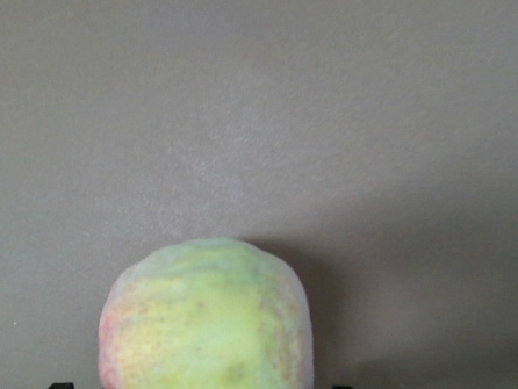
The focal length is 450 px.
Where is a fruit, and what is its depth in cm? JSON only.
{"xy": [206, 351], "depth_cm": 11.9}
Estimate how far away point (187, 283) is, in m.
0.126
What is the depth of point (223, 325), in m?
0.120
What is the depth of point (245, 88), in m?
0.184
